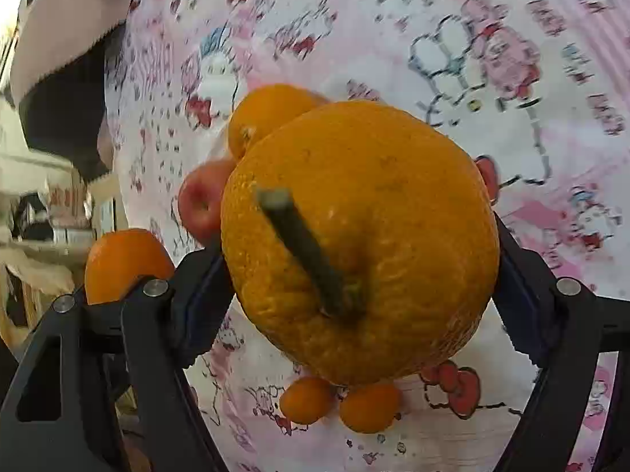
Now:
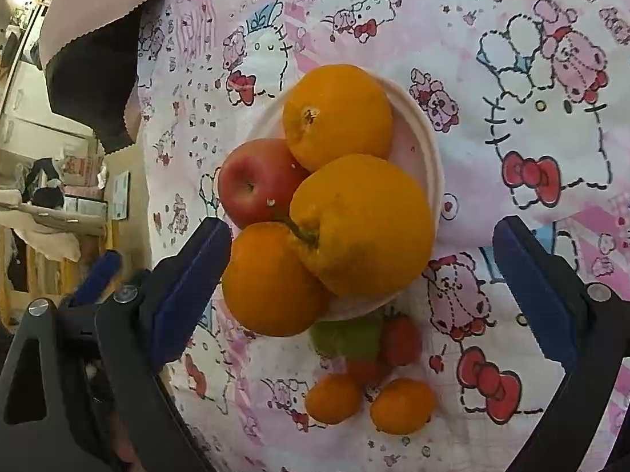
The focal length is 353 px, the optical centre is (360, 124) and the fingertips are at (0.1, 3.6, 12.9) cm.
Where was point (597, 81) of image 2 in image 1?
[530, 76]
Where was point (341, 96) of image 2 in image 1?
[275, 116]
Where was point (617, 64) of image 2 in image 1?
[549, 56]
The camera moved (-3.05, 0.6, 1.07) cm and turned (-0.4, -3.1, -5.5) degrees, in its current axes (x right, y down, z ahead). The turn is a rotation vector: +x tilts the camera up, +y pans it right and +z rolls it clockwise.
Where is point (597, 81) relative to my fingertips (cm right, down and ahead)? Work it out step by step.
Same point in image 1: (530, 76)
Lens distortion: too large to triangulate
Estimated depth ≈ 18.6 cm
Right of the camera ≈ 15.1 cm
Down from the camera ≈ -2.7 cm
Offset = (right, down, depth) − fingertips = (15.1, -2.7, 18.6) − (0.1, 3.6, 12.9) = (15.0, -6.3, 5.7) cm
Is that point where the fingertips would close? no
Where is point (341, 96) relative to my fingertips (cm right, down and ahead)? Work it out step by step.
Same point in image 1: (275, 116)
Lens distortion: small
With the camera's turn undone = (275, 116) rotated by (0.4, 3.1, 5.5) degrees = (296, 107)
Parallax in x = 296 − 341 = -45 px
Pixels from centre = 296 − 360 = -64 px
Depth = (focal length × move right − pixels from centre × move ahead) / parallax = (353 × (-3.05) − (-64) × 1.07) / (-45) = (-1076.65 − (-68.48)) / (-45) = -1008.17 / (-45) = 22.4 cm
Right of the camera = (x − centre x) × depth / focal length = (341 − 360) × 22.4 / 353 = -1.2 cm
Down from the camera = (y − centre y) × depth / focal length = (96 − 124) × 22.4 / 353 = -1.8 cm
Offset = (right, down, depth) − fingertips = (-1.2, -1.8, 22.4) − (0.1, 3.6, 12.9) = (-1.3, -5.4, 9.5) cm
Is that point where the fingertips would close? no
